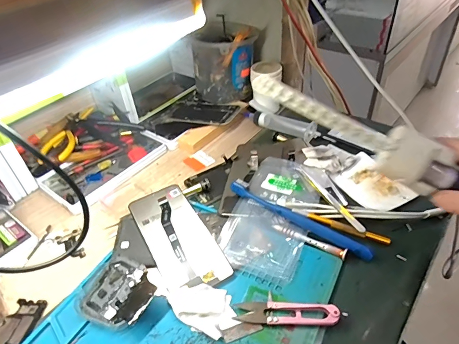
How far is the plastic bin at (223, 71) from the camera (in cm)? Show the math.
Opposite edges: (224, 21), (224, 104)
True size parallel to the image plane ≈ 15.5 cm
Size in the image = 104 - 21 = 83 px
Focal length ≈ 350 px
Depth = focal length * true size / size in the image = 350 * 15.5 / 83 = 65.4 cm
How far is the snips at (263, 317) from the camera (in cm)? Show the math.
Opposite edges: (233, 317), (339, 319)
True size parallel to the image plane ≈ 10.5 cm
Size in the image = sqrt((339 - 233)^2 + (319 - 317)^2) = 106 px
Depth = focal length * true size / size in the image = 350 * 10.5 / 106 = 34.7 cm
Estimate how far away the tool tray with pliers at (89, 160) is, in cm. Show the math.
Opposite edges: (47, 193), (139, 130)
True size parallel to the image plane ≈ 18.2 cm
Size in the image = sqrt((139 - 47)^2 + (193 - 130)^2) = 112 px
Depth = focal length * true size / size in the image = 350 * 18.2 / 112 = 56.9 cm
